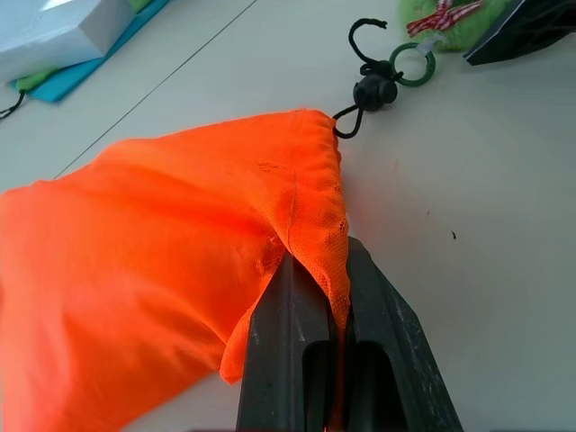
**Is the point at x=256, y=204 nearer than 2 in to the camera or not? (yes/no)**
no

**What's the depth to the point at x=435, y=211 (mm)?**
134 mm

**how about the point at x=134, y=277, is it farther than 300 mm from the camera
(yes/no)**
no

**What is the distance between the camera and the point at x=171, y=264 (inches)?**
4.4 in

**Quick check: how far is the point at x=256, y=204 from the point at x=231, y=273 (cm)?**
2.3 cm

